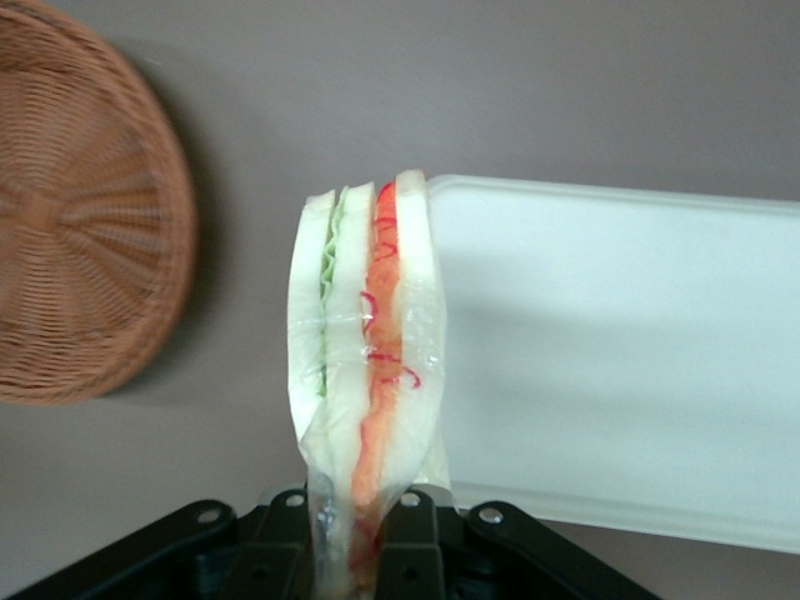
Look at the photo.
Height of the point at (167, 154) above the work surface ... 6 centimetres
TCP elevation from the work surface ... 23 centimetres
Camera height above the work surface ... 38 centimetres
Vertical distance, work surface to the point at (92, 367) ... 4 centimetres
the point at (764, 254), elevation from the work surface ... 0 centimetres
